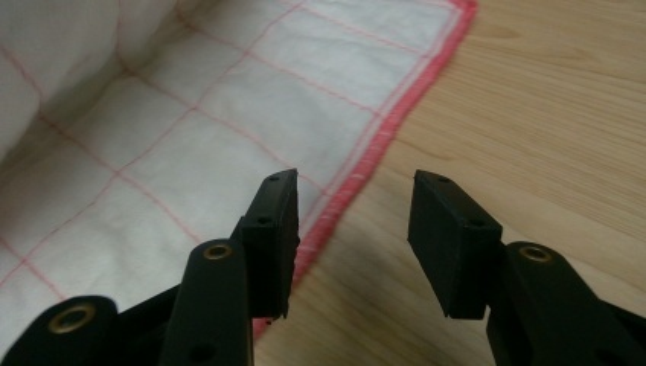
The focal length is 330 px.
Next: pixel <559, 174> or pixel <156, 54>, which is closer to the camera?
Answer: Pixel <559, 174>.
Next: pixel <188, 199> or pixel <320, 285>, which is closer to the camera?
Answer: Pixel <320, 285>.
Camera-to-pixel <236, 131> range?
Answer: 15.4 cm.
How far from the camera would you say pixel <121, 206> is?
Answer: 13.7 cm.
